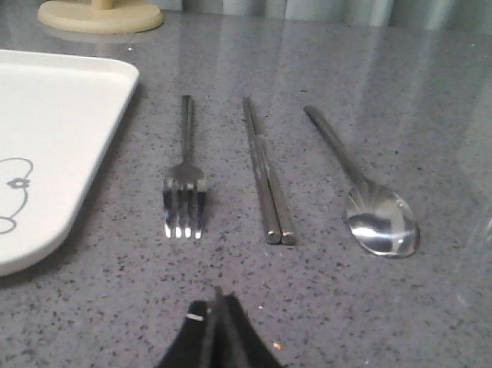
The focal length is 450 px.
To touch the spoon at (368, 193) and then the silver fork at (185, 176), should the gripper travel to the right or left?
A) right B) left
B

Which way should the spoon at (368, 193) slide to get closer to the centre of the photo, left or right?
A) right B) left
B

